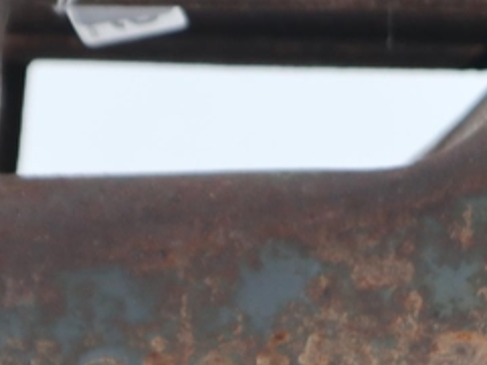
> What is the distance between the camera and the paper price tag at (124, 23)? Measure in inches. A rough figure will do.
approx. 22 inches
